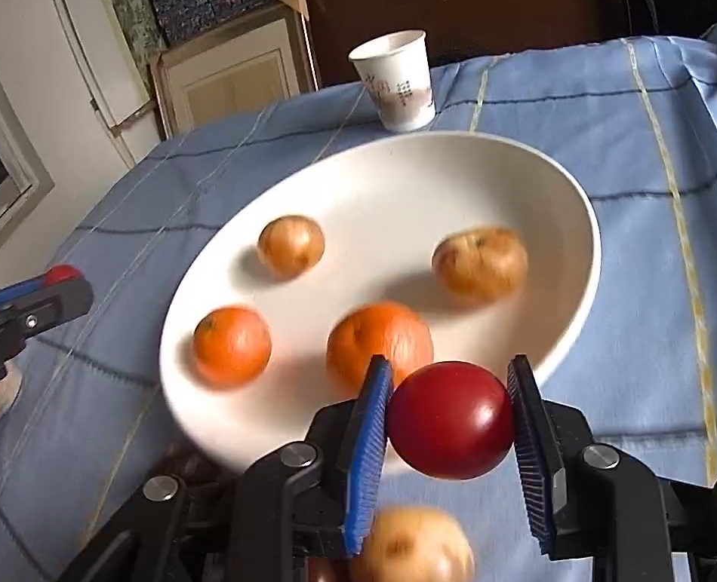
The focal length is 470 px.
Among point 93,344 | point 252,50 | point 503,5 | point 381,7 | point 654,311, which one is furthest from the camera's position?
point 252,50

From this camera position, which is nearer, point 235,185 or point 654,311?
point 654,311

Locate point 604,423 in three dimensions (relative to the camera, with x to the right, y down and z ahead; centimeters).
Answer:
(10.0, 5.8, 17.0)

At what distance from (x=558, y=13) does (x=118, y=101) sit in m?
1.413

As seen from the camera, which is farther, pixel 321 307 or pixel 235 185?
pixel 235 185

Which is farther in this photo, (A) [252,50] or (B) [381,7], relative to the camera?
(A) [252,50]

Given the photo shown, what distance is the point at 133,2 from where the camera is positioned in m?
1.311

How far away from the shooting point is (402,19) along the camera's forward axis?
1093 mm

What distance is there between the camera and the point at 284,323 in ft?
0.915

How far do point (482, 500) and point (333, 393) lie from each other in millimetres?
90

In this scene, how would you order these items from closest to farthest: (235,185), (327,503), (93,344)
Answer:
(327,503) < (93,344) < (235,185)

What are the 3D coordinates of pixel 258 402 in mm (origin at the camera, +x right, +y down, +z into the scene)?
(-55, 59, 241)

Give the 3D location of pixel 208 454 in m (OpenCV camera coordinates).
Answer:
(-0.070, 0.073, 0.193)

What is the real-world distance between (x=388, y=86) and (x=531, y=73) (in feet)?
0.508

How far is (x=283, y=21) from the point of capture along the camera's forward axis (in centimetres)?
115.6

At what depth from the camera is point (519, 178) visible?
0.267m

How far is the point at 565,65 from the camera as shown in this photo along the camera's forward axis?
0.401m

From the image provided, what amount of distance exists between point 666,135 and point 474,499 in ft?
0.967

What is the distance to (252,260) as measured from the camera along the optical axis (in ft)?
1.080

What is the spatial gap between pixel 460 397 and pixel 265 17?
1.390m

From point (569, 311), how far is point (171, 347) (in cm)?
21.7

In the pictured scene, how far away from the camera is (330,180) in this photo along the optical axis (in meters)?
0.342

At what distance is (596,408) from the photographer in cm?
17.6
